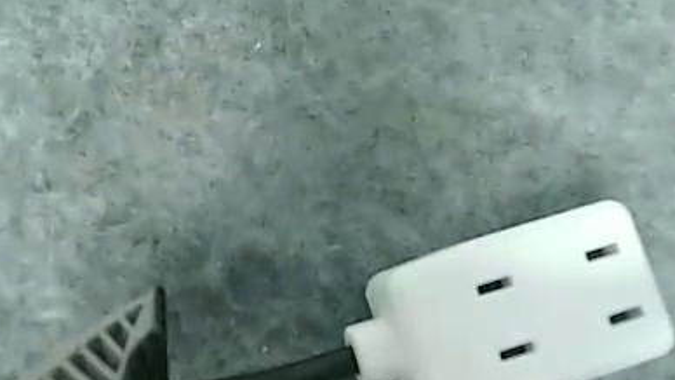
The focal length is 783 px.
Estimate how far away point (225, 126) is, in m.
0.160
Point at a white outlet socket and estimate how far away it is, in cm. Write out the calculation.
Position in the image: (512, 307)
Endpoints: (361, 367), (651, 270)
Size in pixels = sqrt((651 - 361)^2 + (367 - 270)^2) = 306 px
Physical size ≈ 5.6 cm
Distance from the camera = focal length * physical size / size in pixels = 783 * 5.6 / 306 = 14.3 cm
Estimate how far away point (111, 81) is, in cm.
15.9
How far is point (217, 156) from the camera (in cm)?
15.9
